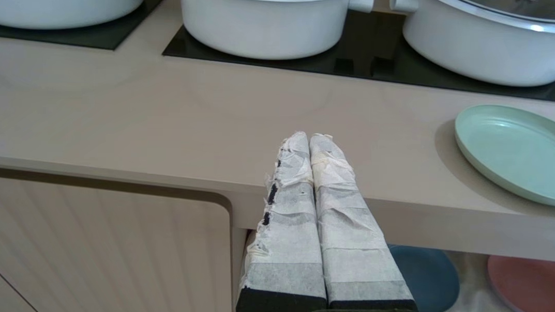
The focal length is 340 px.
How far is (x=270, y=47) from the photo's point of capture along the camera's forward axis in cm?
56.2

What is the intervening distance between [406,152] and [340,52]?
10.81 inches

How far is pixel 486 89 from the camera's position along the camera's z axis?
593mm

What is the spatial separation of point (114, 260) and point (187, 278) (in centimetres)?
10.8

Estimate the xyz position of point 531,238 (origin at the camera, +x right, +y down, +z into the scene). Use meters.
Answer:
(0.317, 0.103, 0.413)

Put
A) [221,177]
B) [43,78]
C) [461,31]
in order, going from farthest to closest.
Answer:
[461,31] > [43,78] > [221,177]

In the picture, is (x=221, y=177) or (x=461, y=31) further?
(x=461, y=31)

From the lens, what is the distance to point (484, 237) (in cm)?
41.6

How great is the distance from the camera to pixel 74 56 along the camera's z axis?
54.2 centimetres

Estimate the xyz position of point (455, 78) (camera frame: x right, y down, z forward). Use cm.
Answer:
(32.3, -14.0, 61.0)

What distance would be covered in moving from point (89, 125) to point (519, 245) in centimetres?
56.8

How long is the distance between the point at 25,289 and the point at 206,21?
21.67 inches

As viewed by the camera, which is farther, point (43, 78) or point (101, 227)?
point (43, 78)

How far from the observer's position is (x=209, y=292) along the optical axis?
0.531 m

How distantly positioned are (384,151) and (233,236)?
225 millimetres

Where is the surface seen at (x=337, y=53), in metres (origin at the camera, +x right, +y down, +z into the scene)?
(0.112, -0.191, 0.635)

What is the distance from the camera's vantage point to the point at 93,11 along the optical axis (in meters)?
0.602

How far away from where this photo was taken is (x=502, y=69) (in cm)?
57.4

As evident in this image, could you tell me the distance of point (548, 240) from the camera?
41.4 cm

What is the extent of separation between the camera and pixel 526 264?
792 mm

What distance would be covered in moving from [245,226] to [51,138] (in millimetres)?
253

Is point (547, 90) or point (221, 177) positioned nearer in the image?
point (221, 177)

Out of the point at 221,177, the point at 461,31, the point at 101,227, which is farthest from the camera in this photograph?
the point at 461,31
